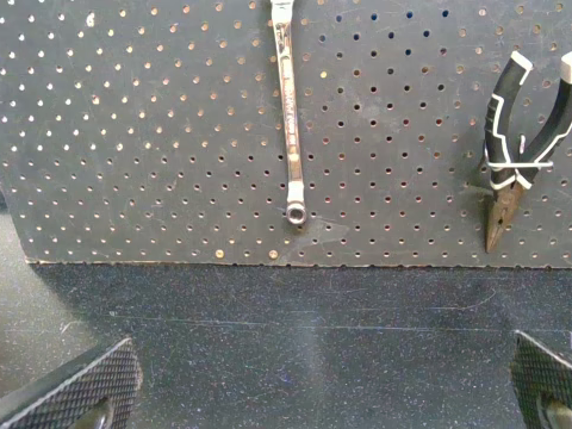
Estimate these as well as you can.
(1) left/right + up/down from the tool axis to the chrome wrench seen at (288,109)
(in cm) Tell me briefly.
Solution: I'd say 3.6 centimeters left and 1.3 centimeters up.
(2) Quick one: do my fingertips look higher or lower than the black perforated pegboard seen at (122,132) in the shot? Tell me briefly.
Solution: The fingertips are lower in the shot.
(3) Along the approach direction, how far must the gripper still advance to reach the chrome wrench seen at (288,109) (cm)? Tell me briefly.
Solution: Roughly 24.0 centimeters ahead of the tips.
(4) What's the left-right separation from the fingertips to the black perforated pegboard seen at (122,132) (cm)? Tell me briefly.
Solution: 18.5 centimeters left, more or less.
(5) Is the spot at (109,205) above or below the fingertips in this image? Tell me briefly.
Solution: In the image, the spot at (109,205) is above the fingertips.
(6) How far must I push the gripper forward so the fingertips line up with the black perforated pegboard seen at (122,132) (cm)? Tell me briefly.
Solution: The black perforated pegboard seen at (122,132): 25.2 centimeters.
